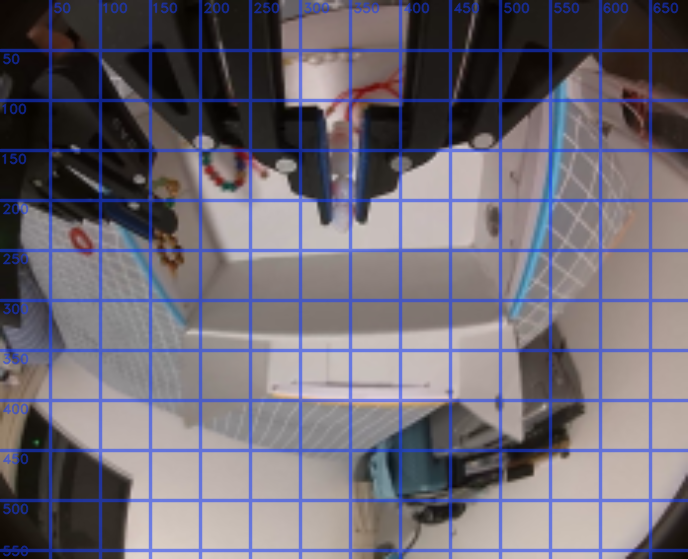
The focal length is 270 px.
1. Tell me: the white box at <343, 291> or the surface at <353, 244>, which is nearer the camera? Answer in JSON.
{"estimate": "white box at <343, 291>"}
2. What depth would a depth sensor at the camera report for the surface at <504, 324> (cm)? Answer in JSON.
{"estimate_cm": 19.8}
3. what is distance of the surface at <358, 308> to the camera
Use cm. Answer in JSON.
{"estimate_cm": 24.0}
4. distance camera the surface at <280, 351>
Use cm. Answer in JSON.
{"estimate_cm": 45.4}
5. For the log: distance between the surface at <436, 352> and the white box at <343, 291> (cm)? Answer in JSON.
{"estimate_cm": 24.0}
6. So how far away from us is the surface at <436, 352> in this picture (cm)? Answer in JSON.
{"estimate_cm": 40.8}
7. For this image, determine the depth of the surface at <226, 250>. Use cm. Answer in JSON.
{"estimate_cm": 32.0}
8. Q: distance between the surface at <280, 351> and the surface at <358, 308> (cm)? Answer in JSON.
{"estimate_cm": 27.2}
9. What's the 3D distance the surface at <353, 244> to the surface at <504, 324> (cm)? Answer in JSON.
{"estimate_cm": 18.4}
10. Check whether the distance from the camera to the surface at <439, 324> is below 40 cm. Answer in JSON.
{"estimate": true}
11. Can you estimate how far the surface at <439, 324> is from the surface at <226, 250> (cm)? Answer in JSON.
{"estimate_cm": 26.9}
